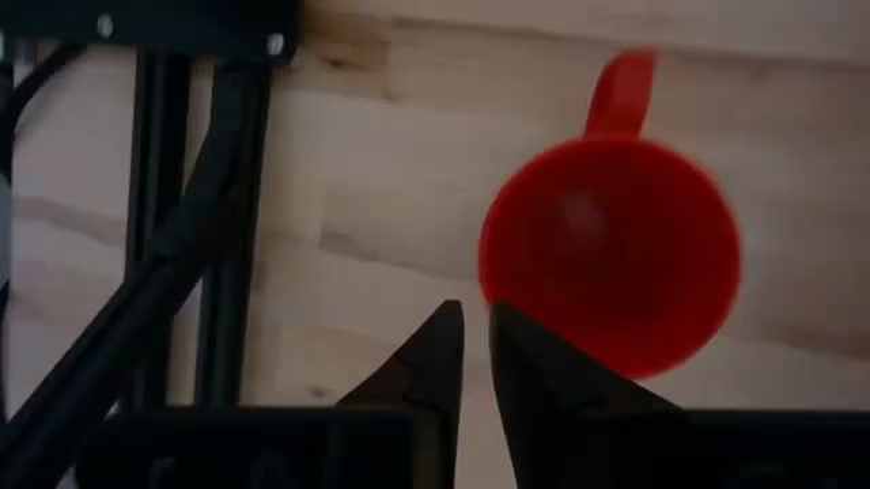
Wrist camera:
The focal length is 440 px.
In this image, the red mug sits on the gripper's right.
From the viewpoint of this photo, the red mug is 9 inches away.
